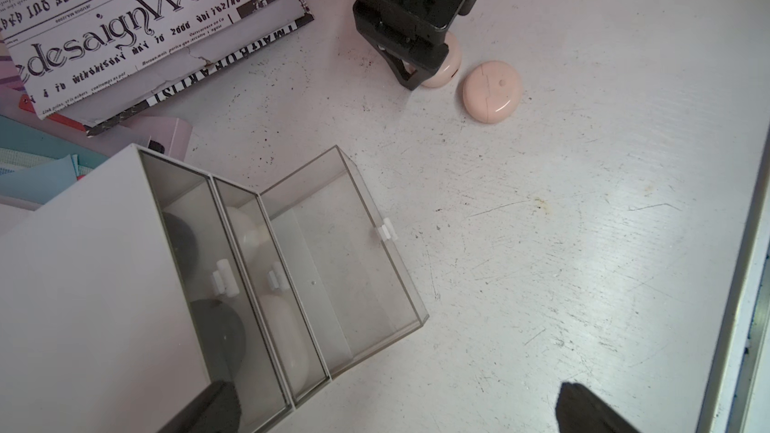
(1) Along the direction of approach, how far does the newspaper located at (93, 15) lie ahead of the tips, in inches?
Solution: 10.3 inches
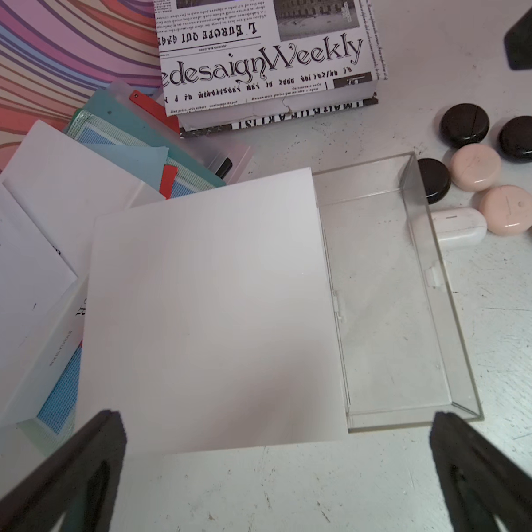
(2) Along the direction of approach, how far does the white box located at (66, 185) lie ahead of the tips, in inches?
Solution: 10.2 inches
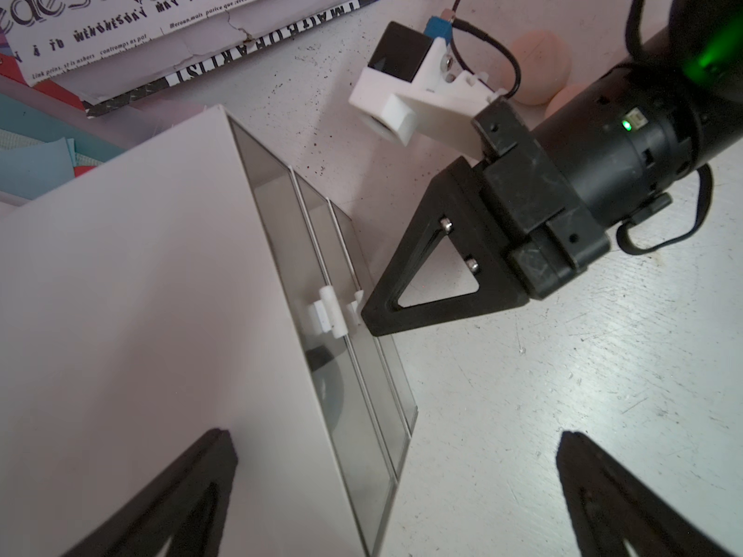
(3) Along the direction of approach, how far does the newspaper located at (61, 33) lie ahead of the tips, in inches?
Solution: 7.3 inches
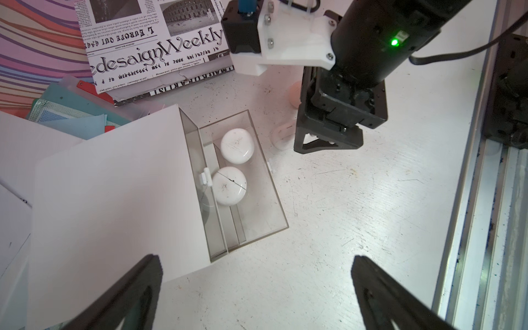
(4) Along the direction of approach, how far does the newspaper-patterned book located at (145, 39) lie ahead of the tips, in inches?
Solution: 12.8 inches
